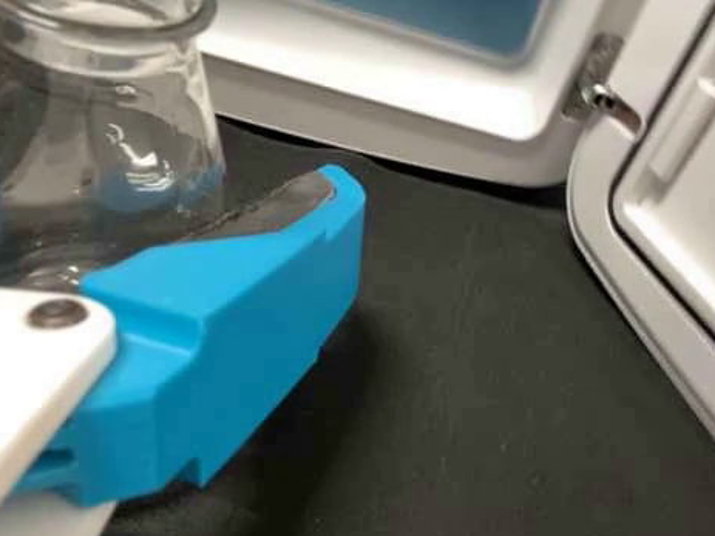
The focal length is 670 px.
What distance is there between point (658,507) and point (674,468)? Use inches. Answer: They're about 0.6 in apart.
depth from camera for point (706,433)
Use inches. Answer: Approximately 7.8 in.
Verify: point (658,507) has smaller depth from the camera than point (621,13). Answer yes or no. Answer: Yes
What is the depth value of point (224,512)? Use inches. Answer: 5.9 in.
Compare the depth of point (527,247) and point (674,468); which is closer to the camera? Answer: Pretty sure it's point (674,468).
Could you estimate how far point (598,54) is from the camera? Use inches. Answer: It's about 10.1 in away.
